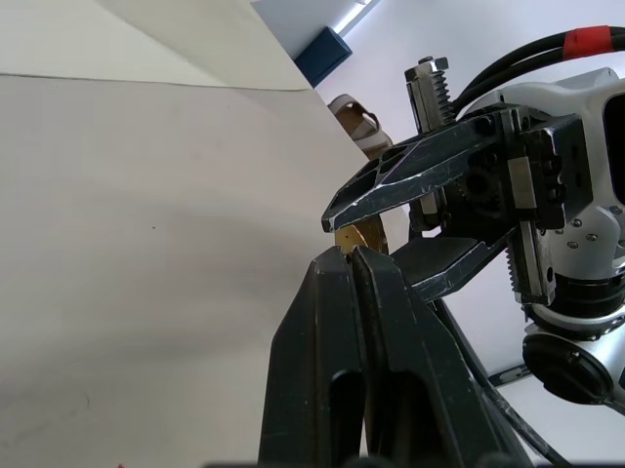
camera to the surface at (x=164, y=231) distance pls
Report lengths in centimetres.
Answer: I'd estimate 25.3 cm.
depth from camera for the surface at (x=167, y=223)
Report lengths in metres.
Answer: Maybe 0.258 m.
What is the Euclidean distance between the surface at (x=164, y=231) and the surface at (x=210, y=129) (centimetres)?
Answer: The distance is about 15.0 cm.
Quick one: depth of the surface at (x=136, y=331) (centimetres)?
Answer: The depth is 20.0 cm.
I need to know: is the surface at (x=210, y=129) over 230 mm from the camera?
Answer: yep
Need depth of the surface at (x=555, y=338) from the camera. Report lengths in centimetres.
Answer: I'd say 28.3 cm.
